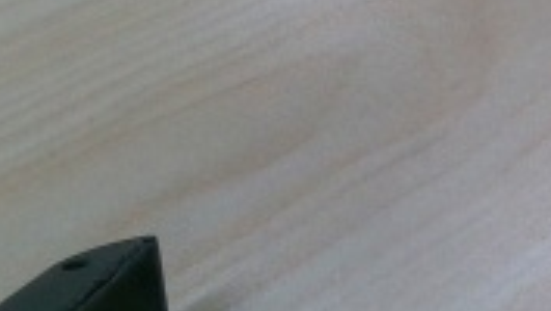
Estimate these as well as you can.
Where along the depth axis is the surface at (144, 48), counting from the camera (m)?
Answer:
0.140
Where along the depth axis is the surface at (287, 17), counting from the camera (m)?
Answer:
0.138
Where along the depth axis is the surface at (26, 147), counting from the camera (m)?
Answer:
0.133
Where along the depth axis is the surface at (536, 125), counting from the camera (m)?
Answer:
0.114
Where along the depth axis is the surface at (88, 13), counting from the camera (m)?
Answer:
0.148
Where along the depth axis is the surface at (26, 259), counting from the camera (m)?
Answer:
0.120
